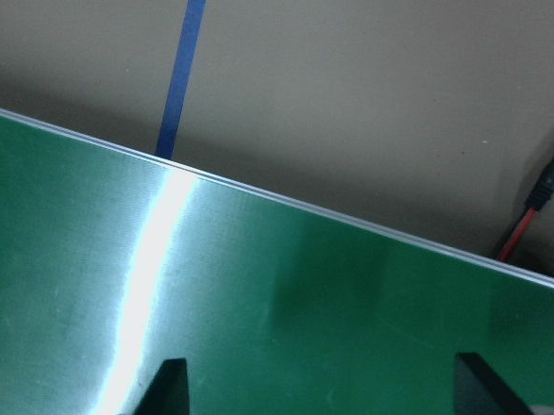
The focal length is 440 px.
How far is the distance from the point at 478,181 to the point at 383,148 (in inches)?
2.05

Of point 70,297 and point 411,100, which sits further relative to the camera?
point 411,100

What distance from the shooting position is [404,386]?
0.178 metres

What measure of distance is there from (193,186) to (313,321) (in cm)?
7.6

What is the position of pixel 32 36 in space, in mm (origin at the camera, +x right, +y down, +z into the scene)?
(-145, -102, 260)

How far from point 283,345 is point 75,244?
103 mm

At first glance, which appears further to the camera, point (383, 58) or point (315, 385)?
point (383, 58)

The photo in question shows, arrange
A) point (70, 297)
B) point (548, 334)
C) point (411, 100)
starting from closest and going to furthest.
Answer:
point (548, 334) < point (70, 297) < point (411, 100)

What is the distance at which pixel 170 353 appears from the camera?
0.640ft

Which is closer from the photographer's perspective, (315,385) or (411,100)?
(315,385)

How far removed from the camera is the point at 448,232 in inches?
9.03

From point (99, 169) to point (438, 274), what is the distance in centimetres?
14.9

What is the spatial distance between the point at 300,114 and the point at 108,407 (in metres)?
0.173

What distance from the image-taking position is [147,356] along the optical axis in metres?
0.197

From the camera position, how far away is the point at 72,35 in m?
0.256

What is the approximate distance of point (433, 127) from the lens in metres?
0.226

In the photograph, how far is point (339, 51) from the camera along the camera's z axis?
23.1cm

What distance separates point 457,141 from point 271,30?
0.380 ft

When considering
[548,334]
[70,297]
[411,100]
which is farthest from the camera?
[411,100]

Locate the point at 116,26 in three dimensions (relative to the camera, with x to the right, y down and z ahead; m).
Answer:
(-0.092, -0.104, 0.251)

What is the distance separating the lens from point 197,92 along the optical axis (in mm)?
246

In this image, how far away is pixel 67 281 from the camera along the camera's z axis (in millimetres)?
201

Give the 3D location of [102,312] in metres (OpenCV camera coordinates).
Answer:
(-0.078, 0.047, 0.199)
